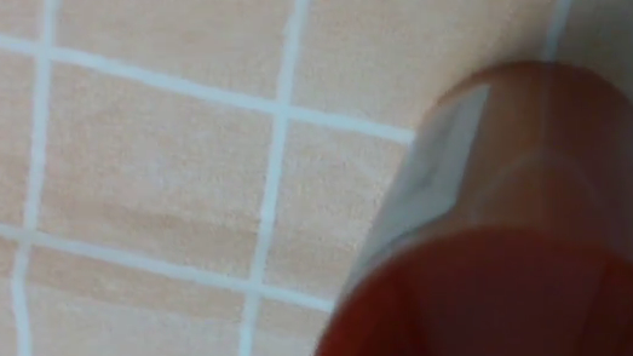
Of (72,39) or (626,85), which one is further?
(72,39)

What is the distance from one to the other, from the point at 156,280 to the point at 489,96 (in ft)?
0.291

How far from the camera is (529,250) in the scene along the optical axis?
120mm

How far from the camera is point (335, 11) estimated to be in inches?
8.33

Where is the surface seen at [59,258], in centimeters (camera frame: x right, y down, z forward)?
(-5.4, 1.7, 24.1)

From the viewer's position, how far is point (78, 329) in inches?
9.68

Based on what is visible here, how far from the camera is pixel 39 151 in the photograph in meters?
0.235

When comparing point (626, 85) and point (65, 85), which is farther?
point (65, 85)

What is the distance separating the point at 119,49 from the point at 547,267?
12.8 cm

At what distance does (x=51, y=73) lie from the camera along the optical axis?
229mm

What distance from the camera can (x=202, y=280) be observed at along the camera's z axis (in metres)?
0.236

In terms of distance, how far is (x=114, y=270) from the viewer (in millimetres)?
239

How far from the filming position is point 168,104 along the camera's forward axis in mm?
225

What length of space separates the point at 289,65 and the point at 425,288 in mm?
104

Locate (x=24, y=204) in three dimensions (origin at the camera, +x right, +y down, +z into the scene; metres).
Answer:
(-0.060, 0.006, 0.239)

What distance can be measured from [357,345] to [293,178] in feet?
0.345

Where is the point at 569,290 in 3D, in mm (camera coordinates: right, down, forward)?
(28, 12, 118)

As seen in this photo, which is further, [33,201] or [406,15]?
[33,201]

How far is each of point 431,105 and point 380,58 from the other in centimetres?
1.3

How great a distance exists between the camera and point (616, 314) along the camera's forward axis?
0.118m
